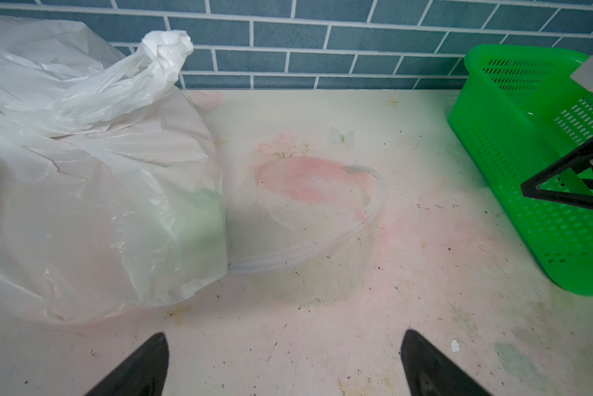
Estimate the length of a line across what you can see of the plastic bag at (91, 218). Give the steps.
Actual size: about 24.9 cm
Endpoints: (91, 31), (91, 321)
Size in pixels = 321 - 31 = 290 px
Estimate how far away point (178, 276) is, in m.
0.209
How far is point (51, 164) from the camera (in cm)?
17.8
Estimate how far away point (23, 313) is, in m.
0.161
